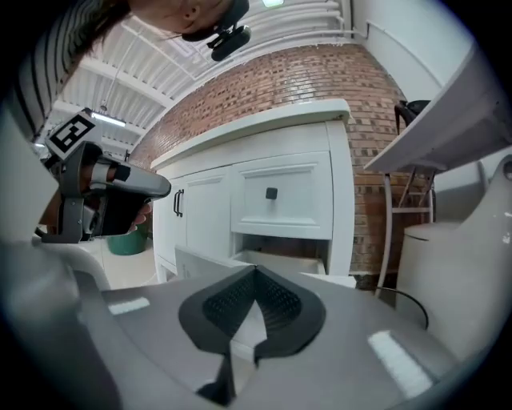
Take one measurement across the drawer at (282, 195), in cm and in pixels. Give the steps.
Physical span ~ 21.7 cm
Edge pixels: (282, 156), (282, 236)
Span in the image = 236 - 156 = 80 px
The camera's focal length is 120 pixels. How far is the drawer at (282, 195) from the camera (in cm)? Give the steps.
Distance = focal length * physical span / span in the image = 120 * 21.7 / 80 = 32.5 cm
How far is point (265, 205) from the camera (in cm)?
33.6
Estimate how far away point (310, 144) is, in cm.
28.5
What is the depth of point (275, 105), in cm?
84.3
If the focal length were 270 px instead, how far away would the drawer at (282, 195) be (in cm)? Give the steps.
Distance = focal length * physical span / span in the image = 270 * 21.7 / 80 = 73.2 cm
